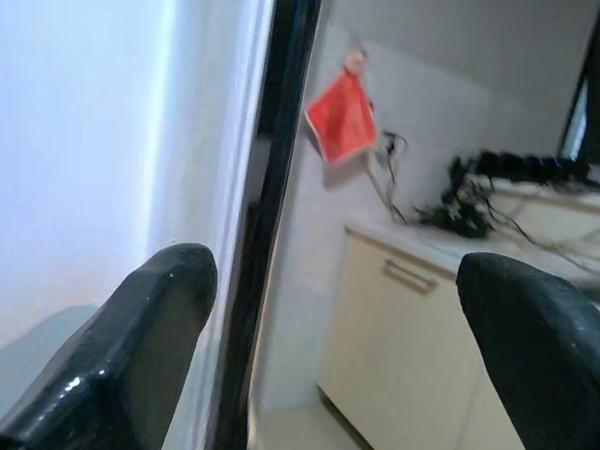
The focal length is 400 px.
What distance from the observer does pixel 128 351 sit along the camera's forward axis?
6.1cm

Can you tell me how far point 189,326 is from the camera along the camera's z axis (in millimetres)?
84

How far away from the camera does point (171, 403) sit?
75 millimetres

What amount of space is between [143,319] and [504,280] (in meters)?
0.07

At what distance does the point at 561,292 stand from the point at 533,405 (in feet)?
0.07

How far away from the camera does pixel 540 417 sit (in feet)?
0.23

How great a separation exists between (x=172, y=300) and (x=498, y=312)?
0.07 m

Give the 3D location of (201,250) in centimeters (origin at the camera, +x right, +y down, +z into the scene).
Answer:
(-2.5, 0.6, 9.9)

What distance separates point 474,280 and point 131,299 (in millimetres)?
76

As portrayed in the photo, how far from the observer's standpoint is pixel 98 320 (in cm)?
6.7

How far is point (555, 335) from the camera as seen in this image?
2.60 inches

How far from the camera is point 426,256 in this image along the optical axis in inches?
35.30

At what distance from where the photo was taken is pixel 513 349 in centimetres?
7.9

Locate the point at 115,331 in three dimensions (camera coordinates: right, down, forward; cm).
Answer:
(-2.9, 1.7, 6.3)

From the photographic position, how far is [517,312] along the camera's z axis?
7.8 centimetres

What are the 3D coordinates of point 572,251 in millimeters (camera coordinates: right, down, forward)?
(625, 61, 901)

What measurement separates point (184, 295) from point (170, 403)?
0.80 inches
